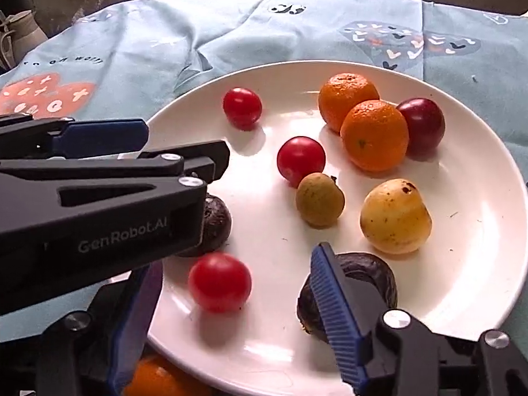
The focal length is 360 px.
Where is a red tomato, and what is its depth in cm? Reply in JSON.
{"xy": [219, 279], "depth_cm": 15.3}
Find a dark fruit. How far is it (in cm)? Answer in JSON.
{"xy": [360, 266], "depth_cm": 14.9}
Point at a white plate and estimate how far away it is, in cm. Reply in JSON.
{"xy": [463, 281], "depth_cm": 15.0}
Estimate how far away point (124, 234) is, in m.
0.081
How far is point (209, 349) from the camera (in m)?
0.144
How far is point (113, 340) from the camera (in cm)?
7.3
